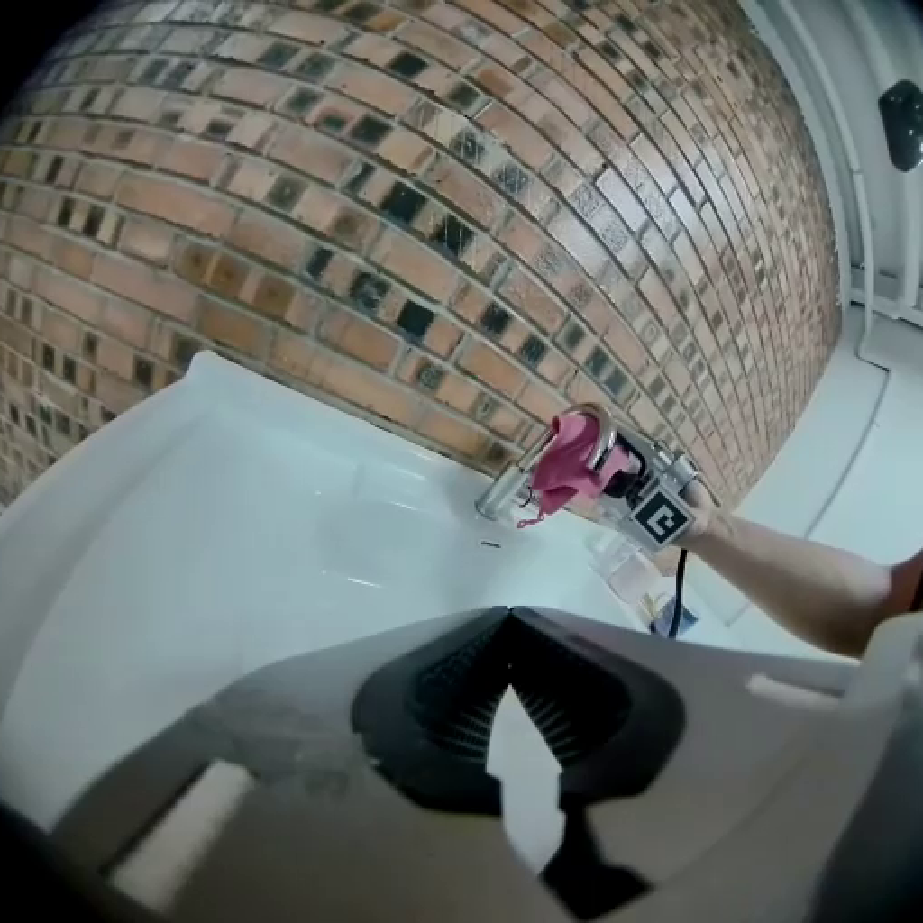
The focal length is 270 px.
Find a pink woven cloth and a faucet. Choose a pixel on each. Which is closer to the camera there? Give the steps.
Pink woven cloth: pixel (561, 476), depth ≈ 31.8 cm
Faucet: pixel (511, 489), depth ≈ 45.9 cm
Compare the depths: 31.8 < 45.9
Answer: pink woven cloth
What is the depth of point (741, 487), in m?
1.061
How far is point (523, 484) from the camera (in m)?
0.464
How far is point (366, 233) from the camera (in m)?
0.262
